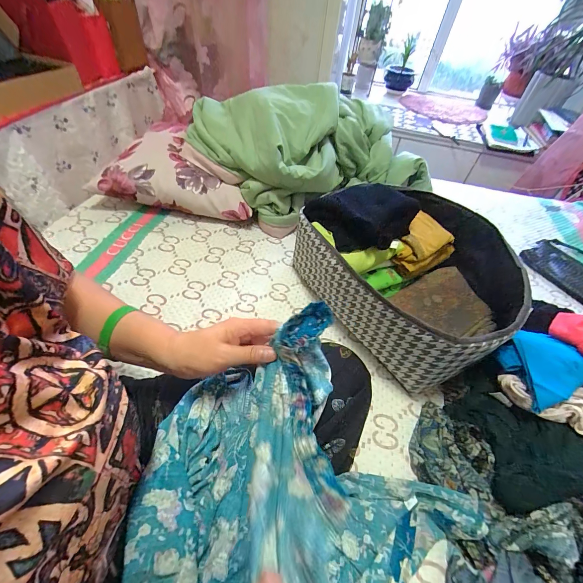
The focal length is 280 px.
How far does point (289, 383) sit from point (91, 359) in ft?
0.591

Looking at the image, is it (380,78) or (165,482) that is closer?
(165,482)

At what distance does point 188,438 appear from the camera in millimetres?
328

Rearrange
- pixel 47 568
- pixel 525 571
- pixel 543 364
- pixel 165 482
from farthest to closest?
pixel 543 364 > pixel 525 571 > pixel 165 482 > pixel 47 568

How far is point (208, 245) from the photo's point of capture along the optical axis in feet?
2.369

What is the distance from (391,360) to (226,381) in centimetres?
29.2

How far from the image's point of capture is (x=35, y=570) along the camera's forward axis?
0.545ft

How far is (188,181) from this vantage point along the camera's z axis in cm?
72.9

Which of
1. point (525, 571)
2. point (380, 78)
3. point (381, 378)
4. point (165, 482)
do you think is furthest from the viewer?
point (380, 78)

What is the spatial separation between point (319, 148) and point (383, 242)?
328mm

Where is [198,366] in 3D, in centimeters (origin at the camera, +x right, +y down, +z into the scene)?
(-10.0, 8.0, 30.2)

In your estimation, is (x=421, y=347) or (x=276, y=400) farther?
(x=421, y=347)

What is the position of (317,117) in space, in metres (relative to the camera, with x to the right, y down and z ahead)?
(0.063, -0.430, 0.694)

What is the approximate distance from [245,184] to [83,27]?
3.322 feet

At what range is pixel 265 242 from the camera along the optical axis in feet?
2.442

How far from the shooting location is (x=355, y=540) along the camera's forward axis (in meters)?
0.381

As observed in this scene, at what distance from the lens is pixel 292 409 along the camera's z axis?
0.282 meters

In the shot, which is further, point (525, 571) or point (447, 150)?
point (447, 150)

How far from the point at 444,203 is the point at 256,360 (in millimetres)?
580

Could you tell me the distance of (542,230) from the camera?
2.864ft

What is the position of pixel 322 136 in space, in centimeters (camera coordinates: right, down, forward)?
(8.2, -41.2, 74.4)

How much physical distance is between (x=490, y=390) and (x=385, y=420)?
186mm

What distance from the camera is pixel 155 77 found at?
1.331 m
